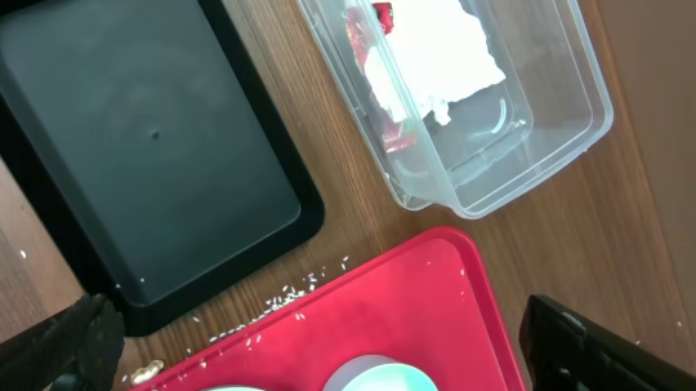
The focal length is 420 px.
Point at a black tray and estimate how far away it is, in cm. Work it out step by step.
Position in the image: (87, 45)
Edge pixels: (17, 179), (243, 45)
Apparent size = sqrt((243 - 17)^2 + (179 - 45)^2) = 263 px
Real size ≈ 20.3 cm
Distance = focal length * real size / apparent size = 420 * 20.3 / 263 = 32.4 cm
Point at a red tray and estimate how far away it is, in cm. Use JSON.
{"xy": [407, 310], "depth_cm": 42.1}
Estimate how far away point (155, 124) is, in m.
0.34
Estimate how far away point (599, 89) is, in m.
0.36
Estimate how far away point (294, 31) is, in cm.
38.3
